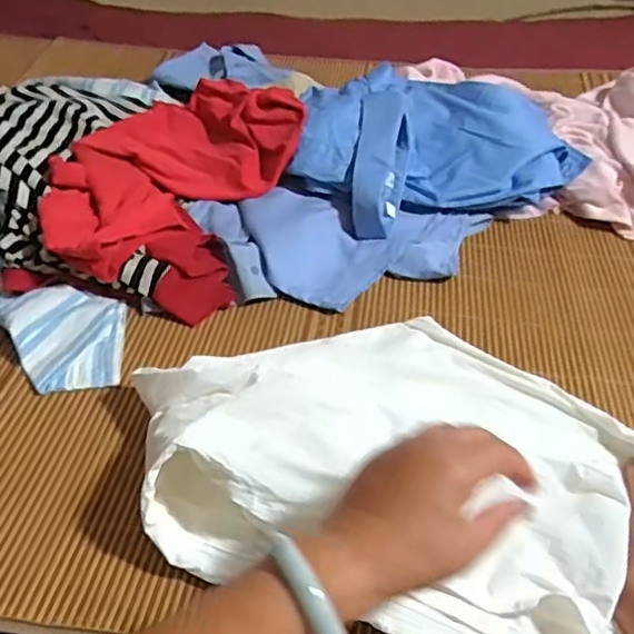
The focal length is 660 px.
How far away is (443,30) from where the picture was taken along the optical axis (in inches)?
50.58

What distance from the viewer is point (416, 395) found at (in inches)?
21.39

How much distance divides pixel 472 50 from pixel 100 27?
2.330 ft

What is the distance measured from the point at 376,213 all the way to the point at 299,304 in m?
0.14

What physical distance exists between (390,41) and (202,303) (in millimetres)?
827

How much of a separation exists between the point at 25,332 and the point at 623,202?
693 mm

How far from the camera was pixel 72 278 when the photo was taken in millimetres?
677

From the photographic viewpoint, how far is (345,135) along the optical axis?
30.02 inches

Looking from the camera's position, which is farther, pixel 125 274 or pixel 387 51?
pixel 387 51

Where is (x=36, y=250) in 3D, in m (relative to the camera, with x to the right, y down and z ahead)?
(-0.291, -0.069, 0.681)

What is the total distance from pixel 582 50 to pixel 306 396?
1.05 metres

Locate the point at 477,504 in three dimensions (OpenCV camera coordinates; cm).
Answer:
(9.3, 10.9, 38.0)

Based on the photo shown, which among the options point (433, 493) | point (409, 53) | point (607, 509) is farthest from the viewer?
point (409, 53)

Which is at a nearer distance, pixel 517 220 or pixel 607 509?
pixel 607 509

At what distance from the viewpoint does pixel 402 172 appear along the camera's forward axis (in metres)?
0.78

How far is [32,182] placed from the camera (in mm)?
697

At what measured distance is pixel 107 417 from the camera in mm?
566

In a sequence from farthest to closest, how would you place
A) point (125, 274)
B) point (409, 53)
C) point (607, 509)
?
1. point (409, 53)
2. point (125, 274)
3. point (607, 509)

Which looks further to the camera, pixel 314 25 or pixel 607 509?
pixel 314 25

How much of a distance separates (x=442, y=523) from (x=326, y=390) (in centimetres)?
17.9

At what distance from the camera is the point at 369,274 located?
2.334ft

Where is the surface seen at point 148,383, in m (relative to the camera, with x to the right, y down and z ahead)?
(-0.141, 0.055, 0.547)

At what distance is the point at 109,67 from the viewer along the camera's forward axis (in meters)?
1.10
